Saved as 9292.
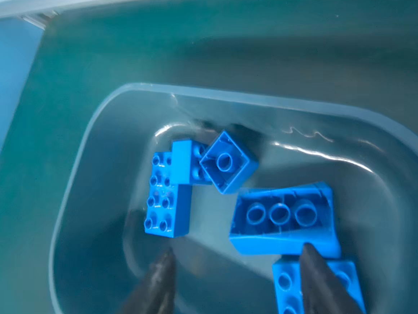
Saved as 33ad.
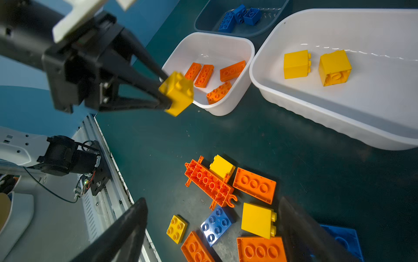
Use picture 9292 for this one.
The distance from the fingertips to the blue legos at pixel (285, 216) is 67 mm.
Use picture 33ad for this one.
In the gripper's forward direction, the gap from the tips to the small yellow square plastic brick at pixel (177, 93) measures 98 mm.
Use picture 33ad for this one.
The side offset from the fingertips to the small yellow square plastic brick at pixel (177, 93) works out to 34 mm to the left.
